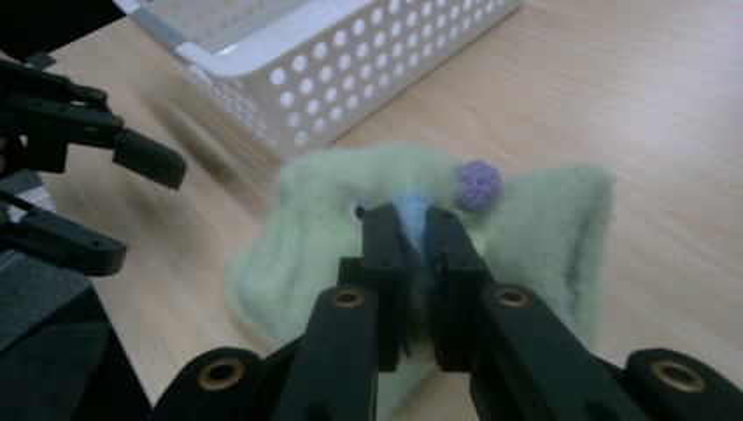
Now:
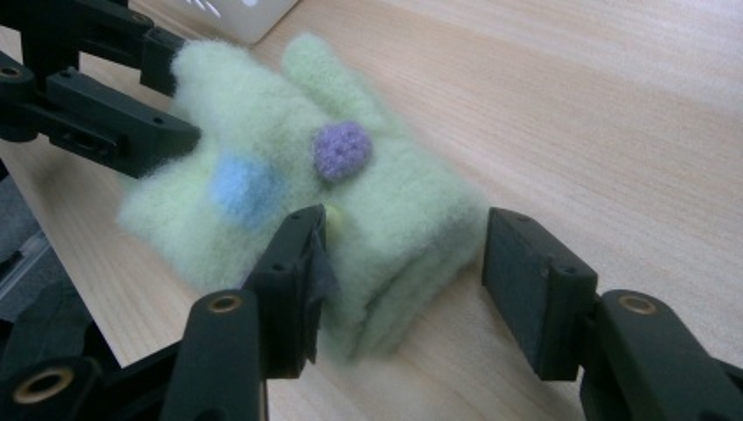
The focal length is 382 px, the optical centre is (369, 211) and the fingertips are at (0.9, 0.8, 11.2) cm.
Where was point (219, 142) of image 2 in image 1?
[303, 281]
